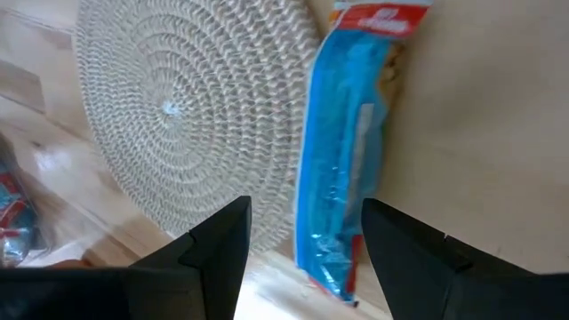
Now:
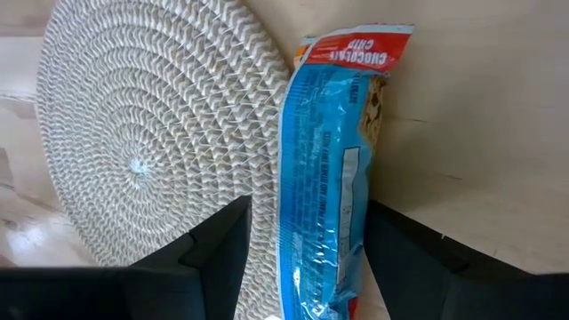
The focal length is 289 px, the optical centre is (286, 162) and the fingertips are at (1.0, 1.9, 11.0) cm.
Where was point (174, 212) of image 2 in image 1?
[199, 152]
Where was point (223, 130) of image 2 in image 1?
[253, 85]
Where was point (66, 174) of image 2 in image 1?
[99, 107]
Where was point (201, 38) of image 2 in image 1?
out of view
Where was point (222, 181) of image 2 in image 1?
[246, 130]
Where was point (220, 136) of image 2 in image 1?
[250, 90]
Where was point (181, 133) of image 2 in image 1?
[214, 83]
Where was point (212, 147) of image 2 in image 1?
[241, 99]
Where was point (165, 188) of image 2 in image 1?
[193, 131]
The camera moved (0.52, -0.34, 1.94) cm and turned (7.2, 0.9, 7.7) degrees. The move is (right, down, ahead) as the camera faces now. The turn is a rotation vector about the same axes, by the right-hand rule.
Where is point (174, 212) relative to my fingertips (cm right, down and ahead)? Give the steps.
Match in image 1: (199, 152)
Lens distortion: small
Corrected for the turn = (199, 152) rotated by (-7.2, -0.9, -7.7) degrees = (195, 201)
Shift in x = 195 - 174 = 21 px
Pixels from centre = 195 - 286 = -91 px
Depth = (focal length * move right - pixels from centre * move ahead) / shift = (289 * 0.52 - (-91) * 1.94) / 21 = (150.28 - (-176.54)) / 21 = 326.82 / 21 = 15.6 cm
Right of the camera = (x - centre x) * depth / focal length = (174 - 286) * 15.6 / 289 = -6.0 cm
Down from the camera = (y - centre y) * depth / focal length = (212 - 162) * 15.6 / 289 = 2.7 cm
Offset = (right, down, depth) - fingertips = (-6.0, 2.7, 15.6) - (1.0, 1.9, 11.0) = (-7.0, 0.8, 4.6) cm
Between the fingers? no
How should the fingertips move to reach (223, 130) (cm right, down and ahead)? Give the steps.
Match in image 1: (253, 85)
Lens distortion: small
Corrected for the turn = (253, 85) rotated by (-7.2, -0.9, -7.7) degrees = (242, 128)
Shift in x = 242 - 223 = 19 px
Pixels from centre = 242 - 286 = -44 px
Depth = (focal length * move right - pixels from centre * move ahead) / shift = (289 * 0.52 - (-44) * 1.94) / 19 = (150.28 - (-85.36)) / 19 = 235.64 / 19 = 12.4 cm
Right of the camera = (x - centre x) * depth / focal length = (223 - 286) * 12.4 / 289 = -2.7 cm
Down from the camera = (y - centre y) * depth / focal length = (130 - 162) * 12.4 / 289 = -1.4 cm
Offset = (right, down, depth) - fingertips = (-2.7, -1.4, 12.4) - (1.0, 1.9, 11.0) = (-3.7, -3.3, 1.4) cm
Between the fingers? no
